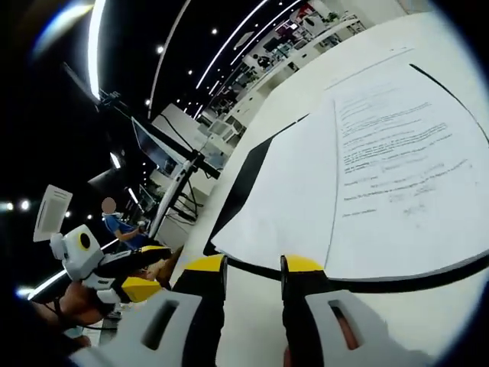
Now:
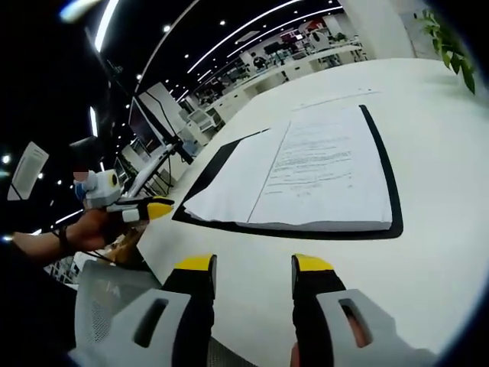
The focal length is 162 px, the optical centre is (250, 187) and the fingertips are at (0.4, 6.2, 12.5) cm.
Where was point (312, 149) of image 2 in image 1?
[390, 127]
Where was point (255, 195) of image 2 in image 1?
[328, 220]
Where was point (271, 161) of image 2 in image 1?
[333, 157]
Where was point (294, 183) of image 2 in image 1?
[390, 189]
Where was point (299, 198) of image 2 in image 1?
[409, 217]
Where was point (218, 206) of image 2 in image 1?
[264, 240]
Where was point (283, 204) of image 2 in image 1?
[388, 232]
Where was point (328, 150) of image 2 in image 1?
[413, 125]
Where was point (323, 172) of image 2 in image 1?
[427, 163]
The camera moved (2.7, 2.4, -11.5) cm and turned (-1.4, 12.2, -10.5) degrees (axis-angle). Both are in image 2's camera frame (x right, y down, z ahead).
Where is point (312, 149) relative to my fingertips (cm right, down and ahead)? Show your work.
In image 1: (390, 127)
Lens distortion: too large to triangulate
Depth ≈ 26.1 cm
Right of the camera ≈ 10.7 cm
Down from the camera ≈ -6.5 cm
Offset = (right, down, depth) − fingertips = (10.7, -6.5, 26.1) − (0.4, 6.2, 12.5) = (10.3, -12.7, 13.6) cm
Between the fingers? no
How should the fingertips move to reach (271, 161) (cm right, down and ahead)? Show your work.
In image 1: (333, 157)
Lens distortion: too large to triangulate
Depth ≈ 30.8 cm
Right of the camera = (x − centre x) × depth ÷ focal length = (271 − 250) × 30.8 ÷ 162 = 4.0 cm
Down from the camera = (y − centre y) × depth ÷ focal length = (161 − 187) × 30.8 ÷ 162 = -4.9 cm
Offset = (right, down, depth) − fingertips = (4.0, -4.9, 30.8) − (0.4, 6.2, 12.5) = (3.6, -11.1, 18.3) cm
Between the fingers? no
